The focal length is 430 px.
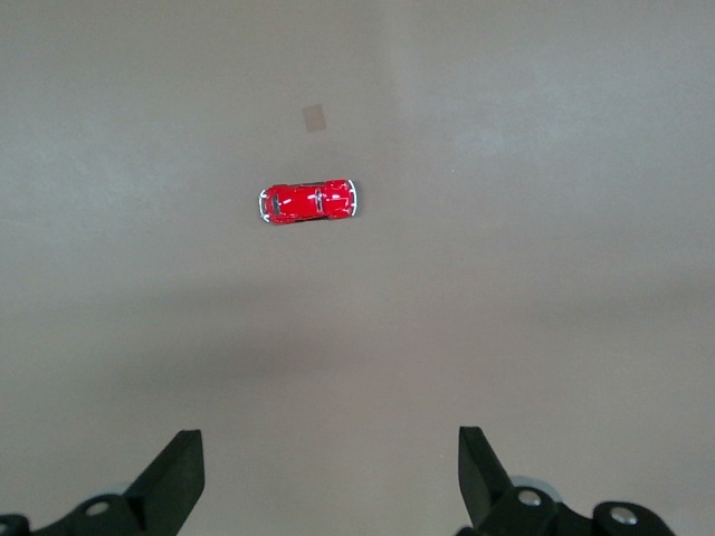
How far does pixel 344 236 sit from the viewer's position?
0.540m

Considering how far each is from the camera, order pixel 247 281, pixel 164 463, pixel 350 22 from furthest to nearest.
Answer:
pixel 247 281 > pixel 350 22 > pixel 164 463

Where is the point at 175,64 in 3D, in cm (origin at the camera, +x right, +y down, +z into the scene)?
(-21.7, -24.5, 50.3)

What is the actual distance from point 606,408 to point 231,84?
63.3cm

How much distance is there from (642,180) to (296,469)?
1.911 feet

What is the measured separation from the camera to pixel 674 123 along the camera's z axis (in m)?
0.505

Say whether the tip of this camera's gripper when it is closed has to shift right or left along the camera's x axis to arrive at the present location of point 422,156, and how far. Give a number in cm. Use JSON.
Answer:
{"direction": "right", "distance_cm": 8.5}

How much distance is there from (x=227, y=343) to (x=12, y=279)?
0.284 meters

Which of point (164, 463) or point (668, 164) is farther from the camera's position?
point (668, 164)

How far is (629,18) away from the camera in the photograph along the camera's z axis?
0.485m

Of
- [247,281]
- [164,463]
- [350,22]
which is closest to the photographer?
[164,463]

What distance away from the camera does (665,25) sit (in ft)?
1.591

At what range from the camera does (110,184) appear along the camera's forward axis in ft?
1.728

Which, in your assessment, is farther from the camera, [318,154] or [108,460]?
[108,460]

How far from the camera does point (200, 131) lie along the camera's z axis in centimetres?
51.7

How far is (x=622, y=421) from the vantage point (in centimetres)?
58.1

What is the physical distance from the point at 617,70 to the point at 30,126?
695 millimetres

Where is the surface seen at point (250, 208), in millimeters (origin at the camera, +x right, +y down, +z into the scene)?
(-136, -80, 533)

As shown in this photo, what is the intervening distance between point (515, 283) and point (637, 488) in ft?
1.152

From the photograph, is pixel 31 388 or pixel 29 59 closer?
pixel 29 59

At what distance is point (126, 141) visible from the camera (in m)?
0.517

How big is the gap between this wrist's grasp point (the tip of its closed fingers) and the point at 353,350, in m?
0.405

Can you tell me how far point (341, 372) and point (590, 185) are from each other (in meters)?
0.389

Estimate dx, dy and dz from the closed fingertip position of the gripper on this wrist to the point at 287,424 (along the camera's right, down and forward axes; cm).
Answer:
(-8.9, 14.5, 42.3)

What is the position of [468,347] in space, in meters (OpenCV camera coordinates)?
(0.140, 0.098, 0.563)

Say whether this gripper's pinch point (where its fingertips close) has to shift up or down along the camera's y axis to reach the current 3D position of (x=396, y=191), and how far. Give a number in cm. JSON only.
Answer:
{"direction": "up", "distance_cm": 16.2}

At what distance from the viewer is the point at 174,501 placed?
0.128 metres
